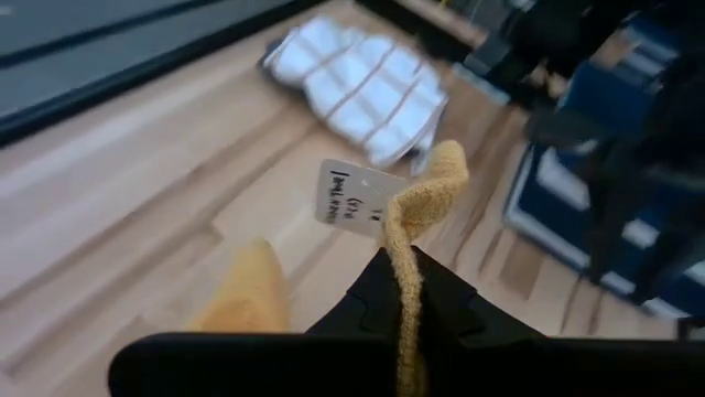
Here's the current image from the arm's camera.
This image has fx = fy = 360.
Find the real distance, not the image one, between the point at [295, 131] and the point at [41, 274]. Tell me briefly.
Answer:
Around 30.5 centimeters.
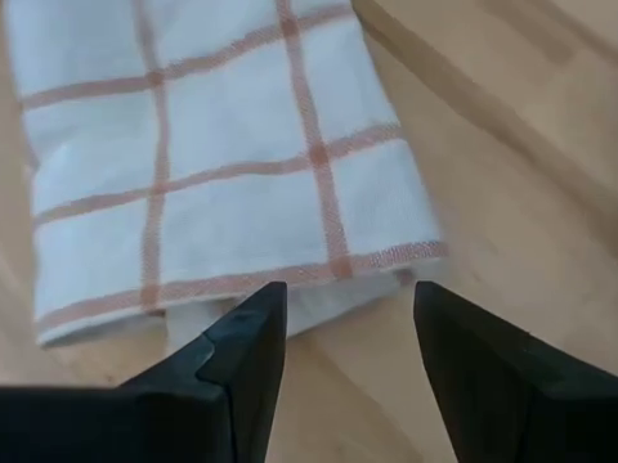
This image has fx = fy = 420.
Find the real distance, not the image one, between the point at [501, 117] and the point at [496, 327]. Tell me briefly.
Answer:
Around 12.0 centimeters.
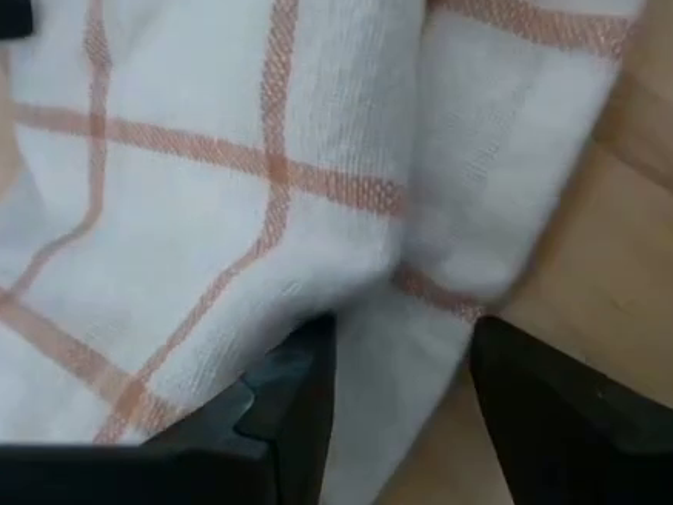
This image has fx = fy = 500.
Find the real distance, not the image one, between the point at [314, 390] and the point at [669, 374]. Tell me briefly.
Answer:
Around 6.2 centimeters.
